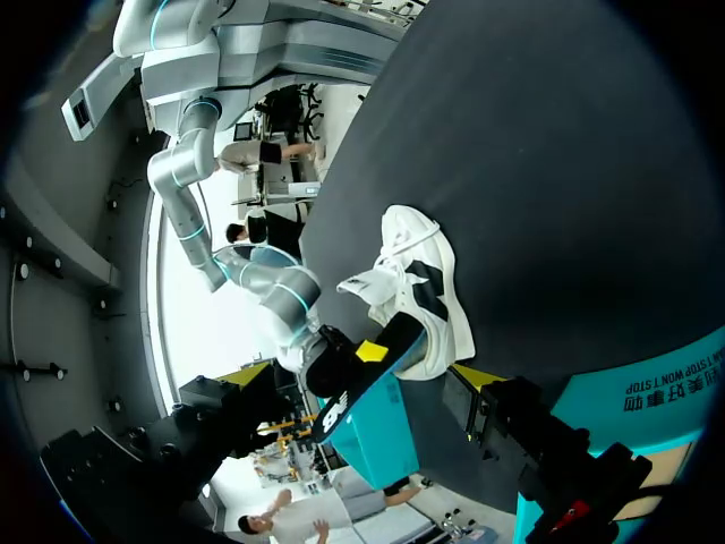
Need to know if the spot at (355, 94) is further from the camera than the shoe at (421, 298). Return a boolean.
True

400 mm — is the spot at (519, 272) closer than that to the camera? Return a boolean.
True

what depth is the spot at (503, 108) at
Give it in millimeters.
It's roughly 210 mm from the lens.

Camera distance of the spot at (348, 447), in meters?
Somewhere near 0.706 m.

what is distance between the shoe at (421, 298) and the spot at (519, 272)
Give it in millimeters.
Estimated: 139 mm.

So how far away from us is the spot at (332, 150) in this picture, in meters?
It's about 2.684 m away.

